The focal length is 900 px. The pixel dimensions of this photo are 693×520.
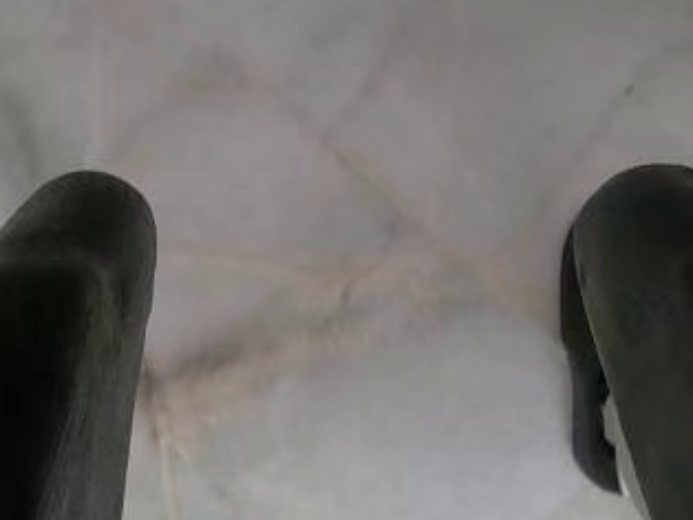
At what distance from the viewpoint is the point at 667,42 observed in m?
0.582

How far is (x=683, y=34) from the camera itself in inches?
22.86

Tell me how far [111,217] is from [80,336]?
0.075 ft

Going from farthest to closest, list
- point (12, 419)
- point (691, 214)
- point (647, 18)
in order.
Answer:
1. point (647, 18)
2. point (691, 214)
3. point (12, 419)

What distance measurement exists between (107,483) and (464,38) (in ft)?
1.782

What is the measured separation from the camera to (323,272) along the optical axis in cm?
61.0

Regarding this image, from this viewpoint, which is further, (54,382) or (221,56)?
(221,56)

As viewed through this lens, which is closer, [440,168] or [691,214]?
[691,214]

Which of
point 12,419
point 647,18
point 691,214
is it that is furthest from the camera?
point 647,18

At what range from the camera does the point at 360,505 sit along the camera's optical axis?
2.064ft

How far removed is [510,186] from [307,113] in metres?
0.144

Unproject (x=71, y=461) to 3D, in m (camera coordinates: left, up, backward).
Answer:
(0.020, -0.015, -0.066)

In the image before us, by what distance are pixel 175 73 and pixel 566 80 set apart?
10.30 inches

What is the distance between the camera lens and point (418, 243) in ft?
1.984

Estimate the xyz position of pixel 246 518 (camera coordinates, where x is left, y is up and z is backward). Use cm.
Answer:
(7.0, -17.7, -63.5)

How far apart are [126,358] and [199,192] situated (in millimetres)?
530

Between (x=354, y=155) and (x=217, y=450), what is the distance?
224 millimetres

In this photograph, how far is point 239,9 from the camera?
0.590m

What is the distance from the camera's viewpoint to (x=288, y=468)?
0.628 m

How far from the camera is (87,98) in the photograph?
0.604m

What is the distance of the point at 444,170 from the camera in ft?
1.963

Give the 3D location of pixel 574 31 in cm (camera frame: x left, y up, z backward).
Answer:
(-15.0, 15.1, -58.4)

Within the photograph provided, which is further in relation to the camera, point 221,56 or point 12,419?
point 221,56
